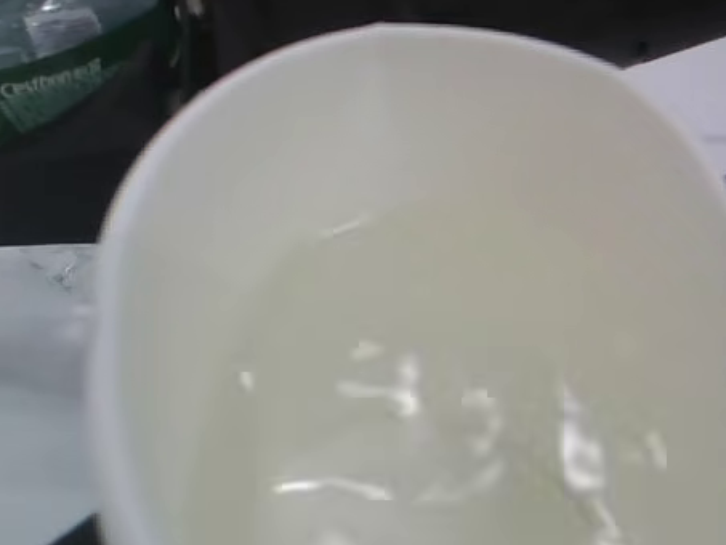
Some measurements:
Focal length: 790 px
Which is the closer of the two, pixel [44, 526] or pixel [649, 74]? pixel [44, 526]
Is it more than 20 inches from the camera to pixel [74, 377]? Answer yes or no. no
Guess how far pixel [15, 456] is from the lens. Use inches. 9.0 inches
